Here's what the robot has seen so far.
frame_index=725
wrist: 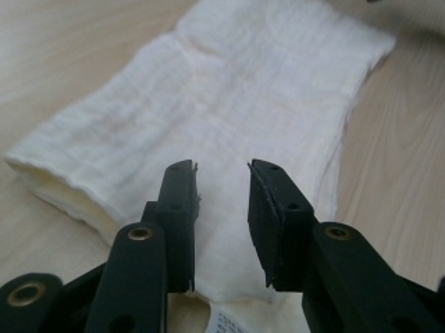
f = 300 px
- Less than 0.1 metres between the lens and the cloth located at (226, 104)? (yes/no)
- no
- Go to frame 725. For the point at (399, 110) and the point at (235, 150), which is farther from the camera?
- the point at (399, 110)
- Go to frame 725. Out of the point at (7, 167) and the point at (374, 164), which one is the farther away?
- the point at (374, 164)
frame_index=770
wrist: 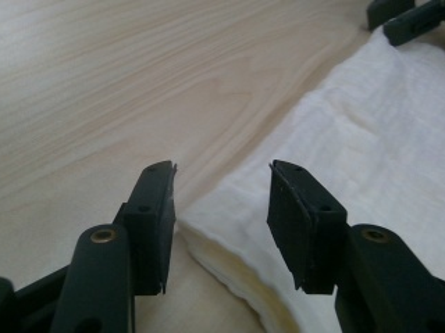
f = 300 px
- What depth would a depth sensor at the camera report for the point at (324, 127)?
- roughly 0.182 metres
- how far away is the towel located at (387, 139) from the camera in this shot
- roughly 0.200 metres
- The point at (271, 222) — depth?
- roughly 0.101 metres
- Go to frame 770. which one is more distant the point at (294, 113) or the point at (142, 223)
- the point at (294, 113)
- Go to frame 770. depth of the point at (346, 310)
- roughly 0.071 metres
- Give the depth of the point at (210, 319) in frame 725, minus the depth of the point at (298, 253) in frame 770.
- 0.034 metres
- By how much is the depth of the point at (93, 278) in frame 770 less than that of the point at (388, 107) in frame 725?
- 0.181 metres
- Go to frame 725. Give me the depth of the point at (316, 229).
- roughly 0.073 metres
